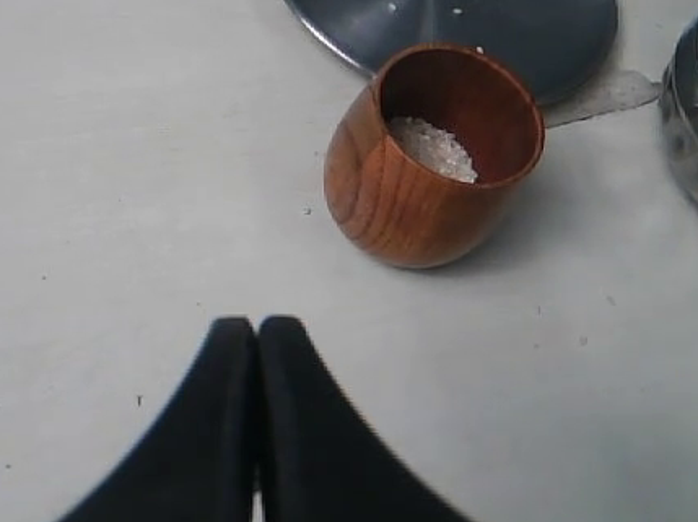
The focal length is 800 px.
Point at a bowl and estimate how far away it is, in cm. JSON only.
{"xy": [417, 218], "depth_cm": 29.7}
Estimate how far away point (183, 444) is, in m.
0.081
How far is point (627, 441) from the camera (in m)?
0.329
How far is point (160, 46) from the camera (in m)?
0.390
